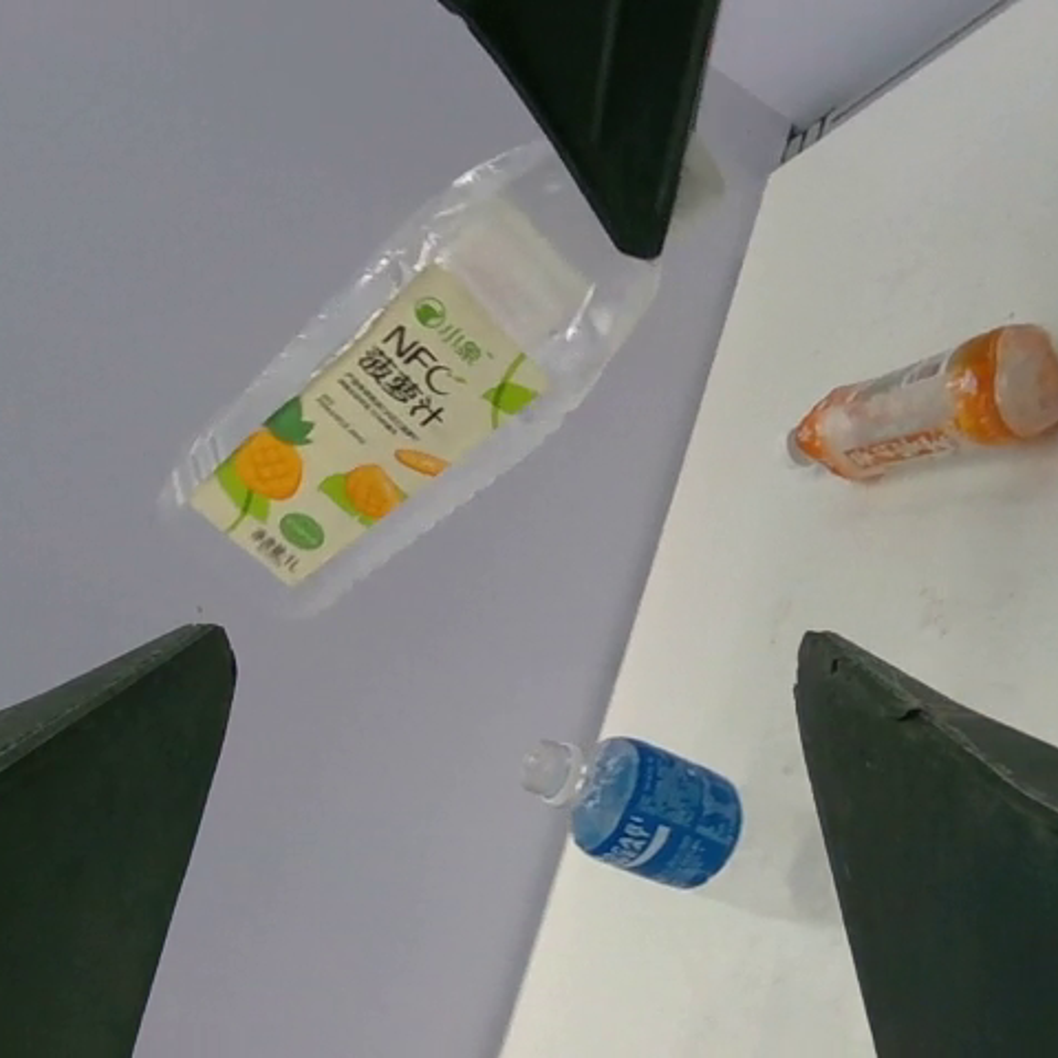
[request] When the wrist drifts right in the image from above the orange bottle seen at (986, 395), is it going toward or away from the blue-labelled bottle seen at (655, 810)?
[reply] away from
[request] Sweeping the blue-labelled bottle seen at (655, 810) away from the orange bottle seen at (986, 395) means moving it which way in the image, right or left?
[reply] left
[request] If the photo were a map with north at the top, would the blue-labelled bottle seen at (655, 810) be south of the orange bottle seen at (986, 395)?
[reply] yes
